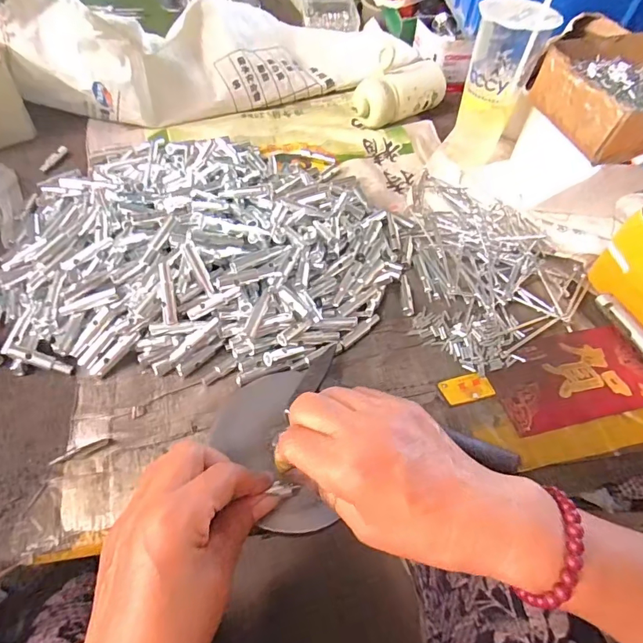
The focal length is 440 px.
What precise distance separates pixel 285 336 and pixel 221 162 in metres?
0.266

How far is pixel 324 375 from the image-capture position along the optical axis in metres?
0.361

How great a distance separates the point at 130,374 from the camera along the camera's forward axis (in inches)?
15.11

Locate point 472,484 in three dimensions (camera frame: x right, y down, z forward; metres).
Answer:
(0.085, 0.092, 0.247)

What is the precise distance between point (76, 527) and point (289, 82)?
64.5 cm

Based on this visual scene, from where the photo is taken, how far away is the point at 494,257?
47.9 centimetres

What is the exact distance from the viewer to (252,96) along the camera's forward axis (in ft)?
2.164

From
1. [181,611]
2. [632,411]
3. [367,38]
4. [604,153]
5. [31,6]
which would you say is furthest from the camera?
[367,38]

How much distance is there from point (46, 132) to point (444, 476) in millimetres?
719

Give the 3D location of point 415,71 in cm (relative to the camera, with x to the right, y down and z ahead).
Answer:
(13.6, -36.3, 63.4)

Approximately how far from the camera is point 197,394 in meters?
0.372

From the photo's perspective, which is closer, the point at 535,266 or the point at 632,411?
the point at 632,411

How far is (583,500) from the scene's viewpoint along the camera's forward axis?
0.621 m

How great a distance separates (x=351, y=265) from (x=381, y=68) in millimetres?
364

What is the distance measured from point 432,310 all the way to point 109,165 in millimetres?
434

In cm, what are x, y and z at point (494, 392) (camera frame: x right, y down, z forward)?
(15.1, 6.2, 38.0)

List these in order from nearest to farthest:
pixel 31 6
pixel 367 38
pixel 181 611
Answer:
pixel 181 611 → pixel 31 6 → pixel 367 38

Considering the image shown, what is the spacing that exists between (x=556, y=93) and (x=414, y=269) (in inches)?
10.13

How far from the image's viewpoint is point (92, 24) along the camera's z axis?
50.6cm

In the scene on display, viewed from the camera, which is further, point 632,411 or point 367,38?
point 367,38

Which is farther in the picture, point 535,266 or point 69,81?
point 69,81

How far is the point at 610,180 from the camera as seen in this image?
501 mm

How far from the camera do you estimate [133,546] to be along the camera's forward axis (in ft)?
0.769
